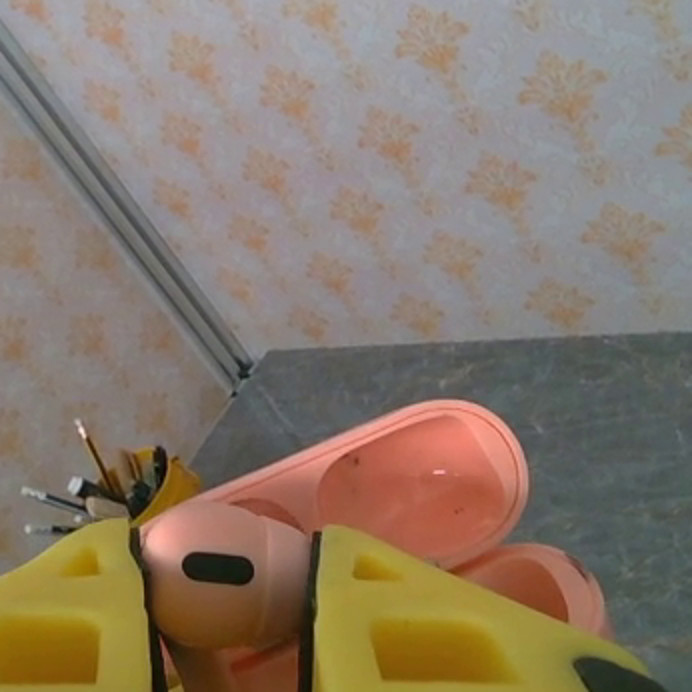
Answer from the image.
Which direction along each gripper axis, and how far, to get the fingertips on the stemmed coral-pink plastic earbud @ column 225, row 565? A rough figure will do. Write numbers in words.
Left by zero centimetres / up by one centimetre / back by one centimetre.
